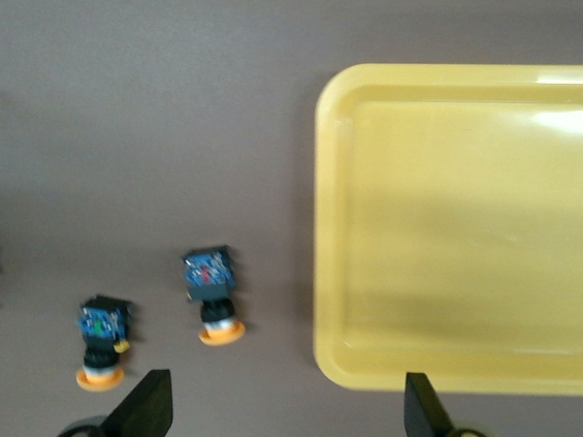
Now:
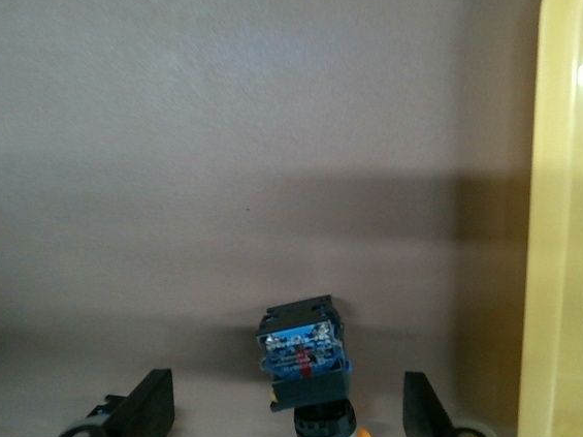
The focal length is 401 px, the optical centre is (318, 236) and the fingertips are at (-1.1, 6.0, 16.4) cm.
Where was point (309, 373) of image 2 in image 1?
[208, 283]
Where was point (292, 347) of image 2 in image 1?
[199, 267]
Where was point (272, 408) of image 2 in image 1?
[188, 301]
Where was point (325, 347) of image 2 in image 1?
[216, 269]
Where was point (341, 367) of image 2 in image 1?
[225, 281]
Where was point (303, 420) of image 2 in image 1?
[204, 308]
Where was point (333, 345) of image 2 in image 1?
[221, 268]
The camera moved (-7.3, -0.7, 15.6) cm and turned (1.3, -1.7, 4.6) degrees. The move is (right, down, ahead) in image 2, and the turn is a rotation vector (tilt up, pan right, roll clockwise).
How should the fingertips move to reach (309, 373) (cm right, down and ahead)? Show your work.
Match in image 1: (208, 283)
Lens distortion: small
Without the rotation = (208, 283) rotated by (-1.3, 1.7, -4.6) degrees = (225, 300)
Shift in x = 225 - 309 = -84 px
Pixels from centre = 225 - 318 = -93 px
Depth = (focal length * move right - pixels from centre * move ahead) / shift = (401 * (-7.3) - (-93) * 15.6) / (-84) = (-2927.3 - (-1450.8)) / (-84) = -1476.5 / (-84) = 17.6 cm
Right of the camera = (x - centre x) * depth / focal length = (309 - 318) * 17.6 / 401 = -0.4 cm
Down from the camera = (y - centre y) * depth / focal length = (373 - 236) * 17.6 / 401 = 6.0 cm
From the fingertips = (right, down, depth) - fingertips = (-0.4, 6.0, 17.6) - (-1.1, 6.0, 16.4) = (0.7, 0.0, 1.2) cm
If I closed now, would that point be between the fingertips? maybe
